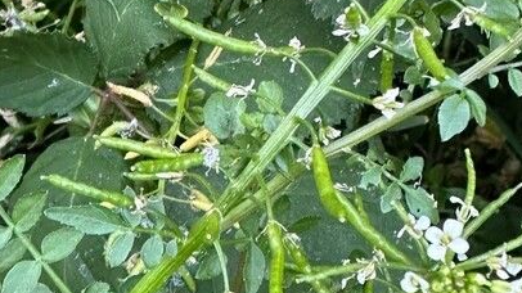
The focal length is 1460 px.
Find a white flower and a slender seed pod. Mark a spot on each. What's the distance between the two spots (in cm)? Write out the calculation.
White flower: at (446, 240), depth: about 21.8 cm
Slender seed pod: at (349, 208), depth: about 22.3 cm
Offset across the image: about 1.5 cm
Depth offset = 22.3 - 21.8 = 0.5 cm
Total distance = sqrt(offset across the image^2 + depth offset^2) = sqrt(1.5^2 + 0.5^2) = 1.6 cm
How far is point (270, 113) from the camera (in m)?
0.244
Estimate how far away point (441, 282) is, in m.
0.217
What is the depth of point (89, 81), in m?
0.326
